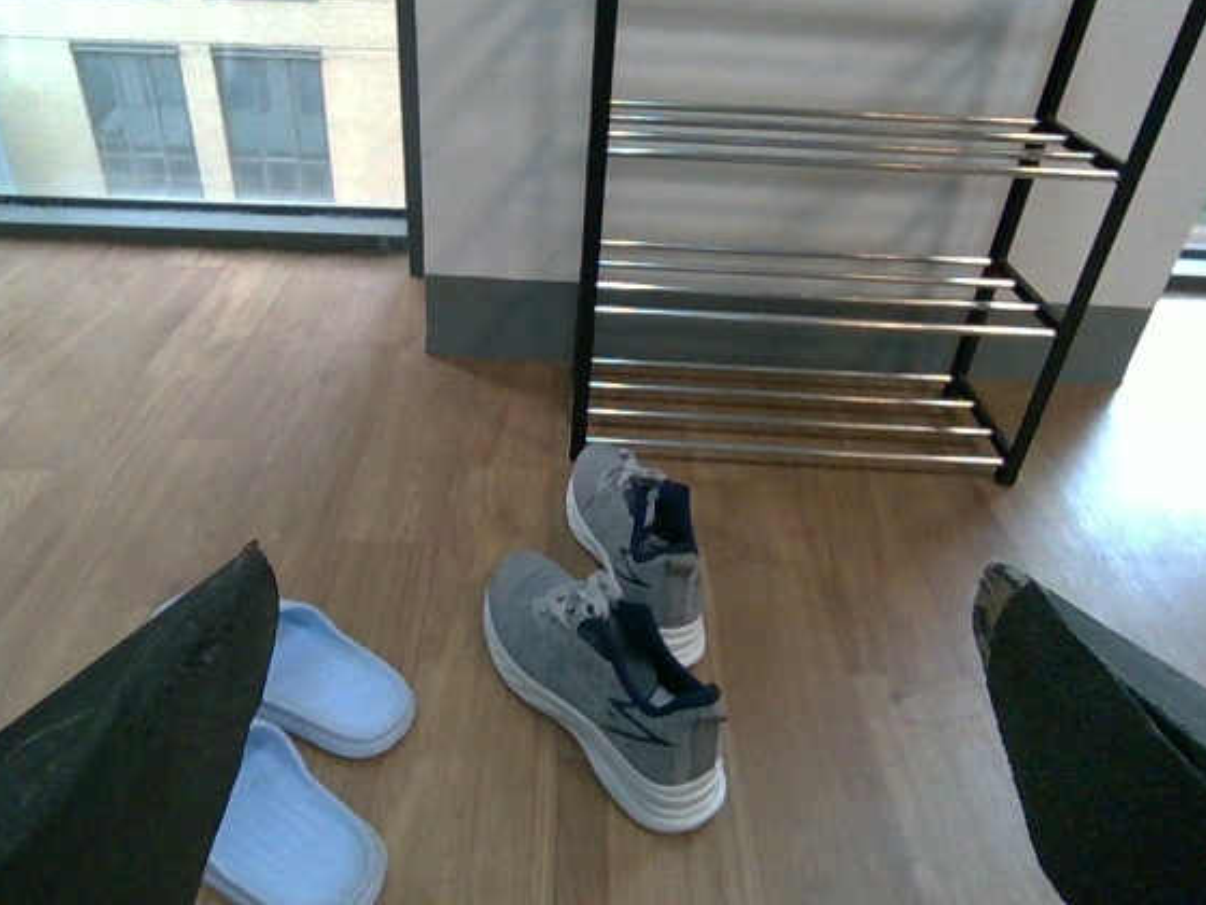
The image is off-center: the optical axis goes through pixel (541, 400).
How is the pale blue slide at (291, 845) positioned relative to the camera? Give its x, y, z in centimeters, where the axes are x right, y up, z forward.
=> -16.8, -30.0, 57.4
Locate the grey knit sneaker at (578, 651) in 3D relative to the camera. Output x, y, z in centimeters, where the axes are x right, y up, z forward.
=> 2.8, -18.9, 64.4
